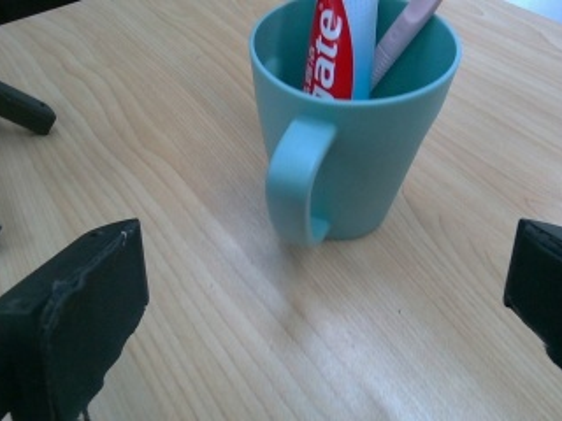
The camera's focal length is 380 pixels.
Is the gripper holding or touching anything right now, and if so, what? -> No, its fingers are open and don't appear to be touching anything.
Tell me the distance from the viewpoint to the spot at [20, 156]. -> Depth: 27.1 cm.
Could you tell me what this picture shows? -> A teal mug holding a red and white Colgate tube and a slim pinkish item stands on a light wooden surface, with black gripper fingers at the lower left and right edges.
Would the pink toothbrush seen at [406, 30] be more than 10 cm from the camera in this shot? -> yep
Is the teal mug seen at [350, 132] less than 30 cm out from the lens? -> yep
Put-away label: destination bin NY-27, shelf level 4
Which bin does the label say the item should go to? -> It should go to bin NY-27.
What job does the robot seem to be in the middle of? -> Possibly reaching for the mug or its contents
